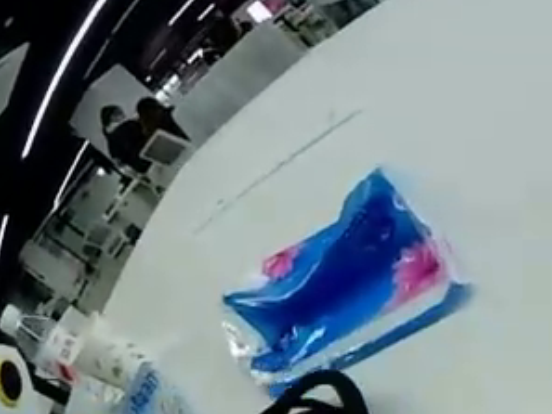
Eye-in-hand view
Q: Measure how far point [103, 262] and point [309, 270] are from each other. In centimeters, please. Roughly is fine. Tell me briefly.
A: The Euclidean distance from point [103, 262] to point [309, 270] measures 523 cm.
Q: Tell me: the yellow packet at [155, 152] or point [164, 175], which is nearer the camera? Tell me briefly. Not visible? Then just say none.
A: none
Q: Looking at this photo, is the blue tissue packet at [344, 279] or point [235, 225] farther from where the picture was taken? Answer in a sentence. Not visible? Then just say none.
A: Comparing the blue tissue packet at [344, 279] with point [235, 225], the object at greater depth is point [235, 225].
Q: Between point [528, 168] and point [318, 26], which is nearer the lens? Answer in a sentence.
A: Out of point [318, 26] and point [528, 168], closest to the camera is point [528, 168].
